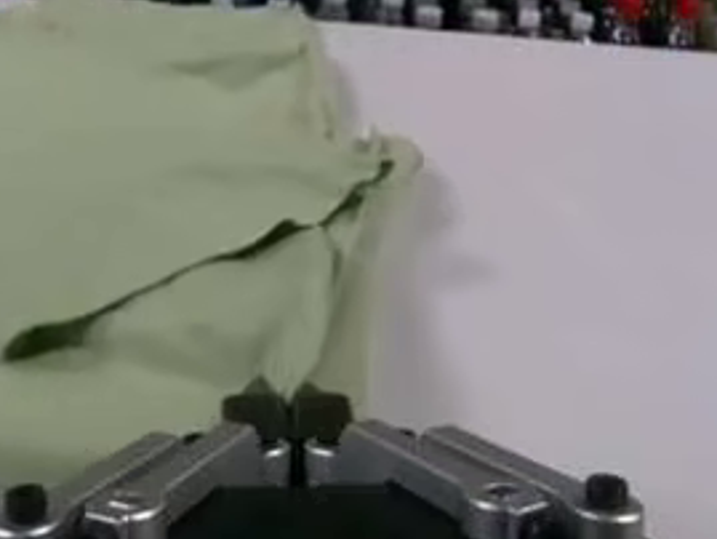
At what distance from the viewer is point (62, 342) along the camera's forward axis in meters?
0.277

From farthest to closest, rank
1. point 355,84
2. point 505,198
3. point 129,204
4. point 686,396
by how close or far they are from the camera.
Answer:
point 355,84
point 505,198
point 129,204
point 686,396

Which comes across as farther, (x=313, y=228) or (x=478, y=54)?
(x=478, y=54)

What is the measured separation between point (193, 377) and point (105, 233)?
0.076 m

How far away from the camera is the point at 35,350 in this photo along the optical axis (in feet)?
0.894

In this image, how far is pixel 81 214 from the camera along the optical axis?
0.330 metres

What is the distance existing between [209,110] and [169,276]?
139 millimetres

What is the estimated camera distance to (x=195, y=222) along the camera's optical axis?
32.9 cm

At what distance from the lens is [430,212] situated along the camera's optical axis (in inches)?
14.59

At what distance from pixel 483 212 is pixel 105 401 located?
181 millimetres

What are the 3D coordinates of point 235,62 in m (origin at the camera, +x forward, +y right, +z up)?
(0.468, -0.067, 0.112)

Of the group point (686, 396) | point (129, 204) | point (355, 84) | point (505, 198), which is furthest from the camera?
point (355, 84)

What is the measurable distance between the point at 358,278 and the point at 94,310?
0.092 metres

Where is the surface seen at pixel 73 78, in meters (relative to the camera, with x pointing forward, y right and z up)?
(0.435, -0.146, 0.097)

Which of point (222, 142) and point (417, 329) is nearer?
point (417, 329)

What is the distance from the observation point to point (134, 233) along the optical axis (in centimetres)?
32.2

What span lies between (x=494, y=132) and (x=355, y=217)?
0.417 feet

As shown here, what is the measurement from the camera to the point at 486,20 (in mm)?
1269

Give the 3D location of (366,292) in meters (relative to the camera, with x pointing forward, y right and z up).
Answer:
(0.311, 0.002, -0.007)

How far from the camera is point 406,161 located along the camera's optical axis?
0.393m

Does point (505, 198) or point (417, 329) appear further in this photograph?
point (505, 198)

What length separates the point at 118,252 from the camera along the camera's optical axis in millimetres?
310

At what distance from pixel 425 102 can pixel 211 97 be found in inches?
4.37
